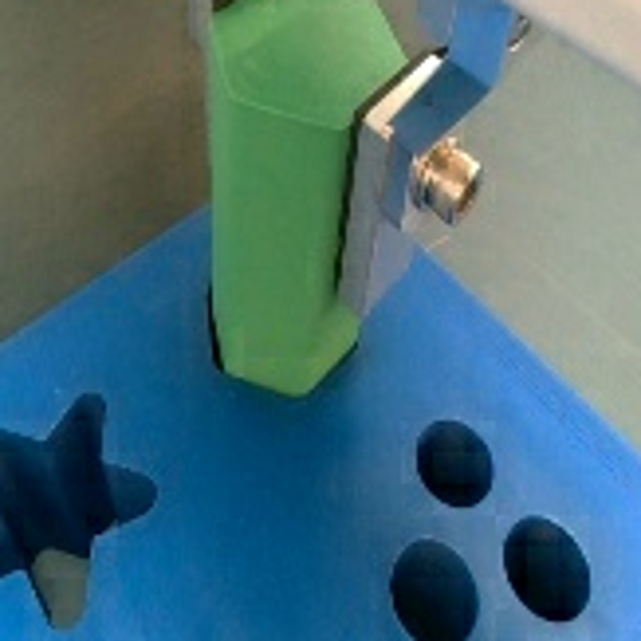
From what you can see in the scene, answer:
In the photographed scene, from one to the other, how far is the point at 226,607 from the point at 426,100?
8.4cm

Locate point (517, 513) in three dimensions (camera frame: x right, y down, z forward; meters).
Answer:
(0.044, 0.033, 0.144)

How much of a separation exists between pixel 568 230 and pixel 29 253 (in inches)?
8.69

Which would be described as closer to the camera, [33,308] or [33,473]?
[33,473]

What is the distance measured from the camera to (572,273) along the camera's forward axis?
259mm

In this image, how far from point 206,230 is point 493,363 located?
0.290 ft

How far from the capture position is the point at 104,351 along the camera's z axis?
0.159 metres

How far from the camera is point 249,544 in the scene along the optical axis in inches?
5.29

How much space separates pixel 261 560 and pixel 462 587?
0.146 feet

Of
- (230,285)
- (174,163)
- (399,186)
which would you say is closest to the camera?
(399,186)

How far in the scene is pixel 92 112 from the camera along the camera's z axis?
23.9cm

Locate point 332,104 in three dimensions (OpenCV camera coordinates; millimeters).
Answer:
(2, -29, 111)

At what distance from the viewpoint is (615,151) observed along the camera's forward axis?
0.304 metres

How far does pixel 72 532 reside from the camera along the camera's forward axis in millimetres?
165

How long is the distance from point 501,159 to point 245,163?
205 mm

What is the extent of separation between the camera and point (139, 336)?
163mm

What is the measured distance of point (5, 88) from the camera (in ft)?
0.720

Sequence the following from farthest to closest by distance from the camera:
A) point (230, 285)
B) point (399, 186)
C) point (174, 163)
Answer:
point (174, 163), point (230, 285), point (399, 186)

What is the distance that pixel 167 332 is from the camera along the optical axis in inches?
6.48

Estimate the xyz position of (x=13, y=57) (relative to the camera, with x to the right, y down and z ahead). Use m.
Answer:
(-0.115, -0.074, 0.221)

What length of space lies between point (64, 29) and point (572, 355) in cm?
21.4

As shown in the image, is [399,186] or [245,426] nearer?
[399,186]
